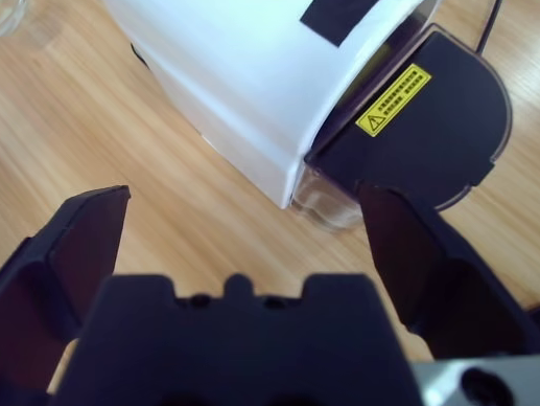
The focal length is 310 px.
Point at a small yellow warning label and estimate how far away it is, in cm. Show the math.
Location: (415, 77)
Endpoints: (364, 130), (422, 70)
Apparent span = sqrt((422 - 364)**2 + (130 - 70)**2) = 83 px
Real span ~ 4.6 cm
Depth = focal length * real span / apparent span = 310 * 4.6 / 83 = 17.2 cm
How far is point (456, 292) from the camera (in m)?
0.076
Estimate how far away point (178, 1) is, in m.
0.150
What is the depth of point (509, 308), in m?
0.062
